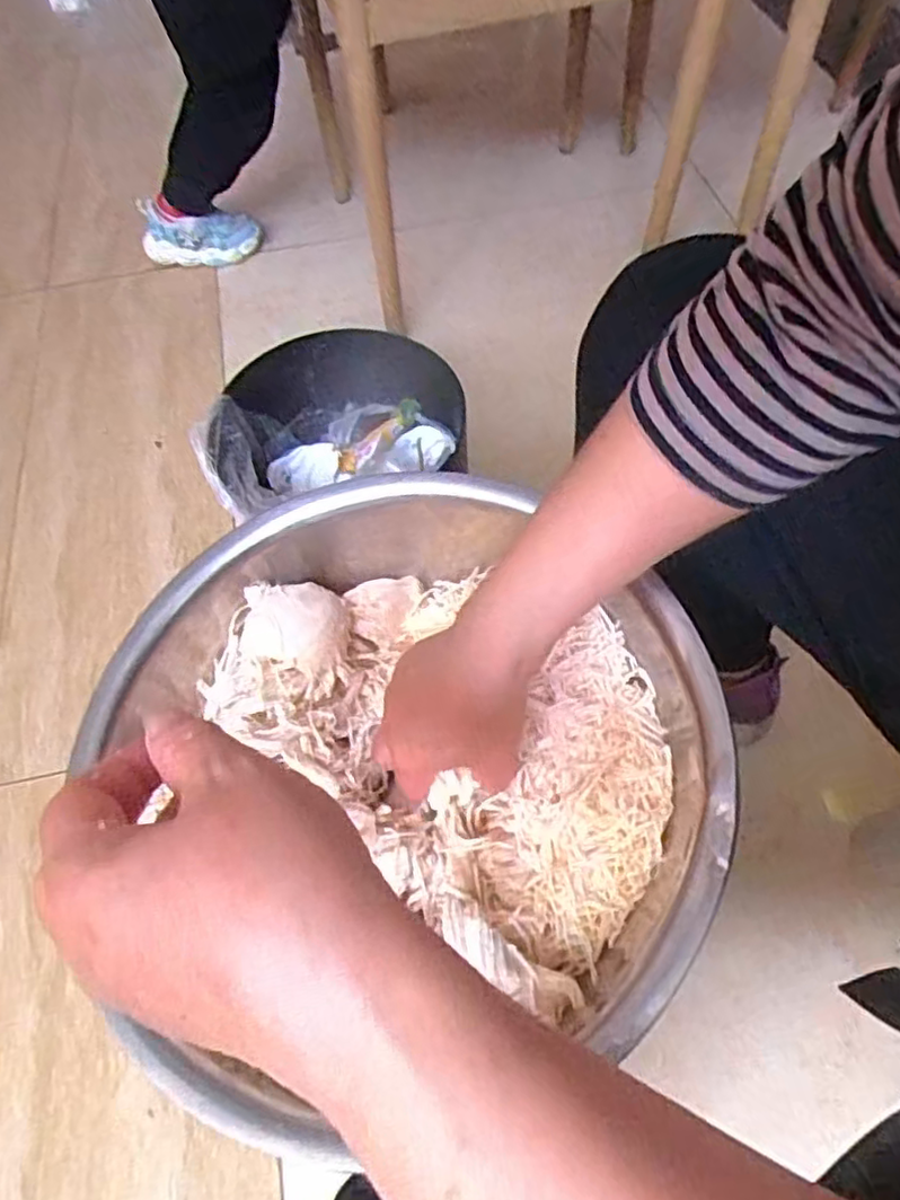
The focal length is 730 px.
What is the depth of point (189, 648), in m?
0.352
